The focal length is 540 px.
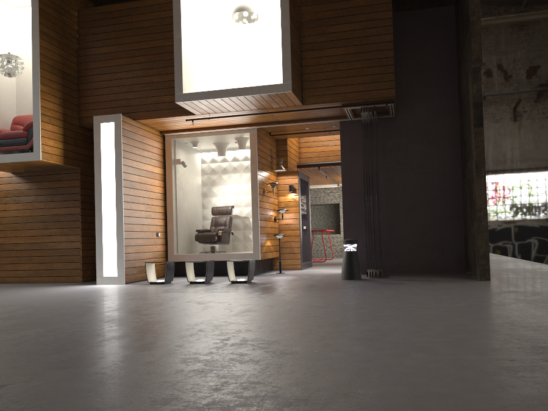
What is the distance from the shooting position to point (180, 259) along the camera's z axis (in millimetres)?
11290

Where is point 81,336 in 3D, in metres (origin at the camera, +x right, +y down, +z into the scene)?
(-1.51, 1.03, 4.20)

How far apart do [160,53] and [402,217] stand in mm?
5546

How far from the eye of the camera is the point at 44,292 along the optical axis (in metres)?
8.46

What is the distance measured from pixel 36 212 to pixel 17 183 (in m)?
0.74

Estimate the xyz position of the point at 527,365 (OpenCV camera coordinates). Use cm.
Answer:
(135, 85, 285)

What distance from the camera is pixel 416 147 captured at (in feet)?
34.2

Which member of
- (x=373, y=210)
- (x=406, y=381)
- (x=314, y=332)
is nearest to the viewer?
(x=406, y=381)

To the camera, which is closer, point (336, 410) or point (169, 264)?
point (336, 410)

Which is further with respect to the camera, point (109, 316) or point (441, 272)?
point (441, 272)

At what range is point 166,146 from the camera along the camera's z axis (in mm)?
11506

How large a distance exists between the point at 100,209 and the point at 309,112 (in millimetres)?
4220

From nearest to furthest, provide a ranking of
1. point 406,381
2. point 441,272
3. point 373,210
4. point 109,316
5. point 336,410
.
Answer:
point 336,410 → point 406,381 → point 109,316 → point 373,210 → point 441,272

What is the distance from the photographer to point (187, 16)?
31.0ft

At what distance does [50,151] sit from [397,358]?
8286 millimetres

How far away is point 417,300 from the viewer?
5.92 meters

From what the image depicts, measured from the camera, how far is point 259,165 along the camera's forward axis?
439 inches

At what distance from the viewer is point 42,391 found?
2639 millimetres

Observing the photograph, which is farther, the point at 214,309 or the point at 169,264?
the point at 169,264

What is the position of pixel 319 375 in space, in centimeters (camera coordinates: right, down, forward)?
(24, 88, 277)

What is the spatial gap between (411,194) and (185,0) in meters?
5.42

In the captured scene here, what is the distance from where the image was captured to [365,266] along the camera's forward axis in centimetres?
1051

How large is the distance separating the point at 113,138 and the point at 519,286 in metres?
7.13
